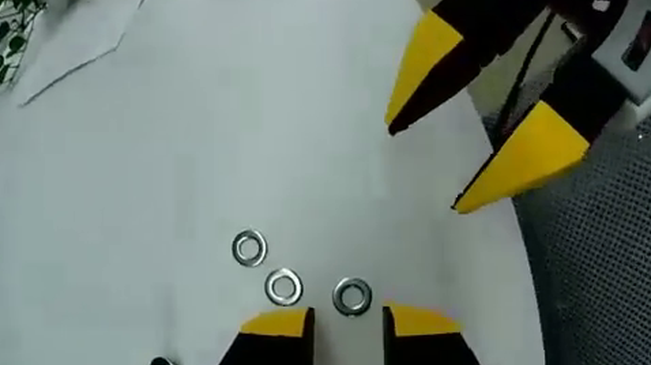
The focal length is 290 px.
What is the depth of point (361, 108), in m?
0.181
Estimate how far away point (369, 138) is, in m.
0.173
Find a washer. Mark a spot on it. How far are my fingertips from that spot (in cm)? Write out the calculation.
Where the fingertips would meet: pixel (336, 290), depth ≈ 12.4 cm
Washer: pixel (349, 283), depth ≈ 13.9 cm
Forward = object depth - fingertip depth = 13.9 - 12.4 = 1.5 cm
Right of the fingertips ≈ 0.6 cm
Down from the fingertips ≈ 0.2 cm
Straight-line distance = sqrt(forward^2 + right^2 + down^2) = sqrt(1.5^2 + 0.6^2 + 0.2^2) = 1.6 cm
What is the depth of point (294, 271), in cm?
14.2
